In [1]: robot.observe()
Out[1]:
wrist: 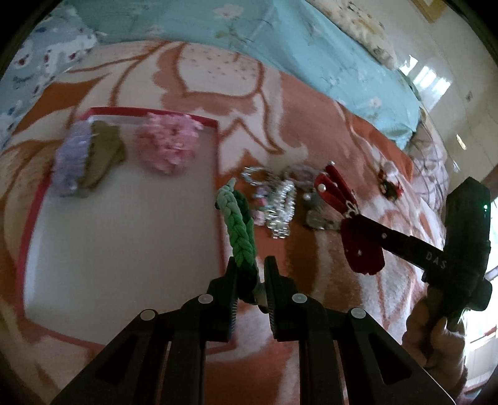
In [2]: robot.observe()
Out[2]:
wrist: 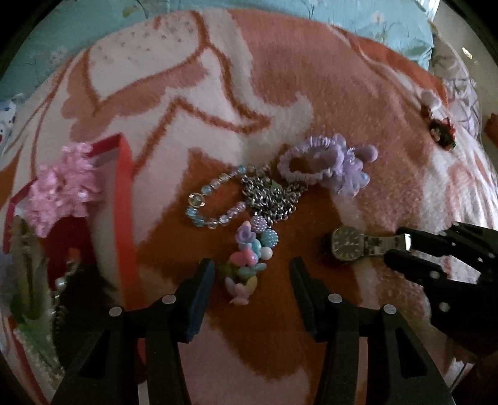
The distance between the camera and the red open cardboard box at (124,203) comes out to 12 cm.
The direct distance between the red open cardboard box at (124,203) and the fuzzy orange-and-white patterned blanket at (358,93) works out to 28 cm.
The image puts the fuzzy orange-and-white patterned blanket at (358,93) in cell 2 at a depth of 18 cm.
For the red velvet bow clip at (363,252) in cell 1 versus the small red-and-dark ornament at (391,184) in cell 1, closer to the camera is the red velvet bow clip.
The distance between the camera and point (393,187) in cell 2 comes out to 14 cm.
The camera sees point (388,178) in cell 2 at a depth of 14 cm.
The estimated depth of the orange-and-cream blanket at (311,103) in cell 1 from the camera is 43 cm.
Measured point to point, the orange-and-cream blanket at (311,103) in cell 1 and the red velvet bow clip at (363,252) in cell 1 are 43 cm apart.
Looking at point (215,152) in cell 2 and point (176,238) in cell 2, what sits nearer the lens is point (176,238) in cell 2.
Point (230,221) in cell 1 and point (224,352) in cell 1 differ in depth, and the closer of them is point (230,221) in cell 1.
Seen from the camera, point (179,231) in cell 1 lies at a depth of 18 cm.
